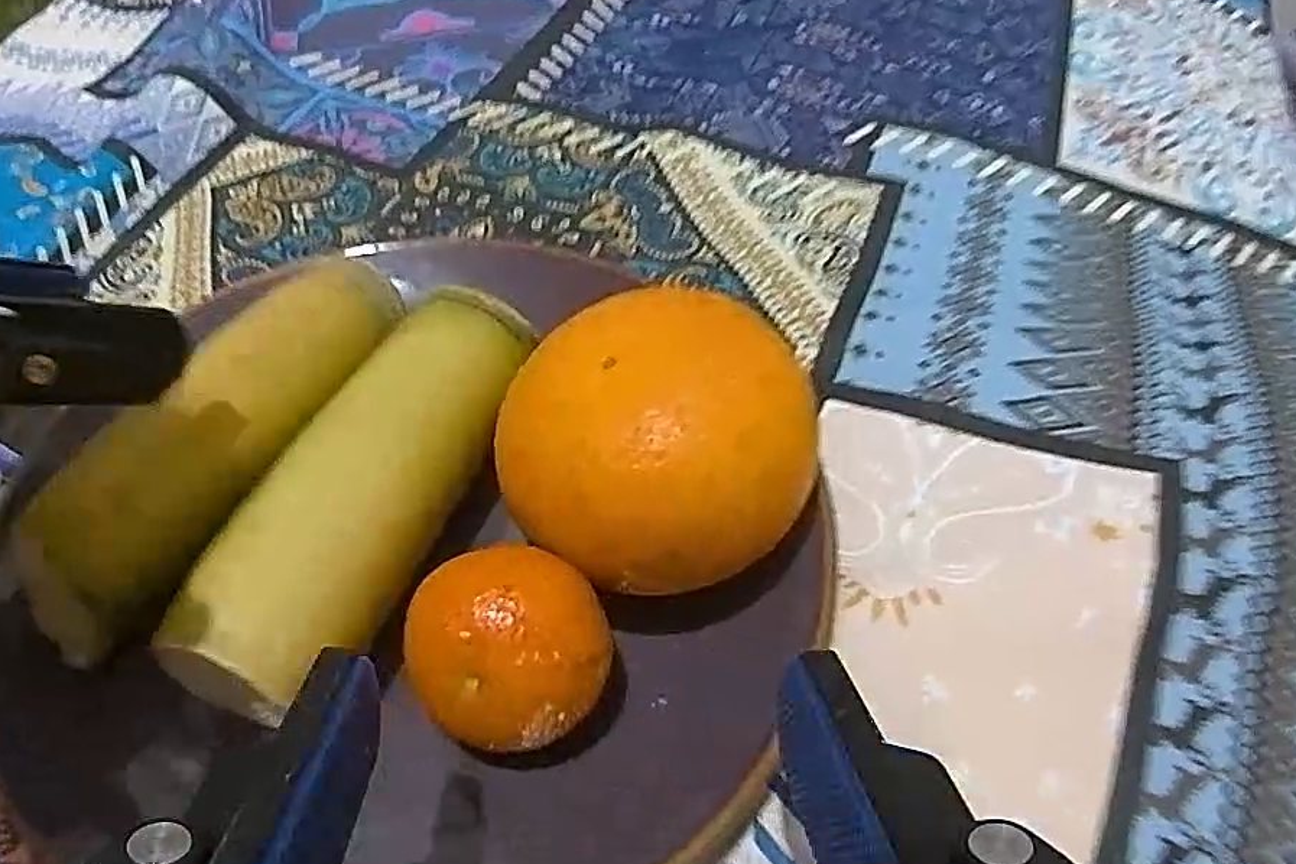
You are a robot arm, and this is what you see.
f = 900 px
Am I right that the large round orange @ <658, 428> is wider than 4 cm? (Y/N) Y
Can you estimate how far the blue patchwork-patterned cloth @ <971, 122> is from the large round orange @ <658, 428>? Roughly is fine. Approximately 22 cm
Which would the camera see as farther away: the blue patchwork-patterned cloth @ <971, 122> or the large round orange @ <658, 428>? The blue patchwork-patterned cloth
